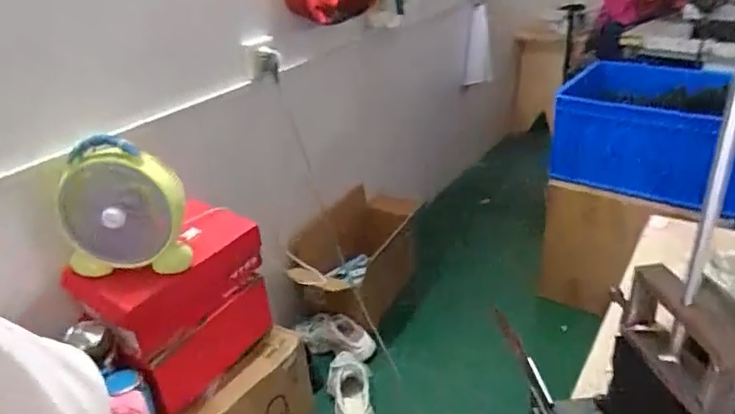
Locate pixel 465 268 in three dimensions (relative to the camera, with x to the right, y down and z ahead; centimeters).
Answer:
(27.0, 16.9, 152.8)

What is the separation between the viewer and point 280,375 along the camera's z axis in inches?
46.71

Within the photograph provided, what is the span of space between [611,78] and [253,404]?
119.7cm

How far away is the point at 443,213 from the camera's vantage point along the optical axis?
5.105 ft

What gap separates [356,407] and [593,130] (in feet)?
2.934

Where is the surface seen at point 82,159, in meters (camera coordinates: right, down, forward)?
(-0.483, -0.081, 0.933)

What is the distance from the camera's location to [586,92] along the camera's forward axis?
59.25 inches

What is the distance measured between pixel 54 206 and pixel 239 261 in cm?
35.3

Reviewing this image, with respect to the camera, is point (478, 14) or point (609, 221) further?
point (478, 14)

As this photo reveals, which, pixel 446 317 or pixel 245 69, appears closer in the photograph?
pixel 245 69

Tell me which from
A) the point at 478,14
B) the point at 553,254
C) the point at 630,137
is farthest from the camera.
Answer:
the point at 478,14

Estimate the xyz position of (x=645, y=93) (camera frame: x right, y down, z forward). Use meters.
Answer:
(0.752, -0.307, 1.492)

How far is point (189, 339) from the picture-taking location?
3.751ft

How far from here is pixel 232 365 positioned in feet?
3.807

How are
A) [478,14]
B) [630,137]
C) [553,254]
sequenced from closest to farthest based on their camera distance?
[630,137] → [553,254] → [478,14]

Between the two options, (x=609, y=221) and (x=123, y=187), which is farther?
(x=609, y=221)

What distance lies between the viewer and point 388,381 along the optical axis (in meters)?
1.400

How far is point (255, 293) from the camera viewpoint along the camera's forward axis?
1188 millimetres

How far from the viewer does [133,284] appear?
1.028 m

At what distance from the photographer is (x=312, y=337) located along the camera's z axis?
1.565m

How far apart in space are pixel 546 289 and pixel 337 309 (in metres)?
0.598

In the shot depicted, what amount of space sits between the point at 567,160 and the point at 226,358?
95.7 cm

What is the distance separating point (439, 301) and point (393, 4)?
810 mm
